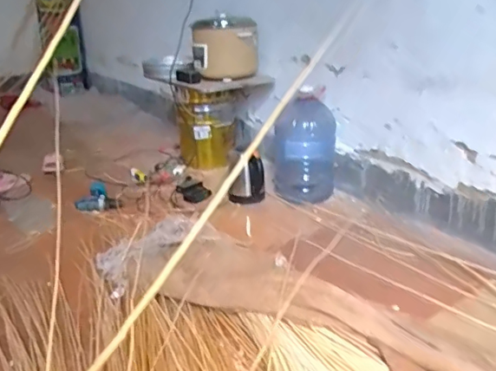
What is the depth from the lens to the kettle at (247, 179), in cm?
192.5
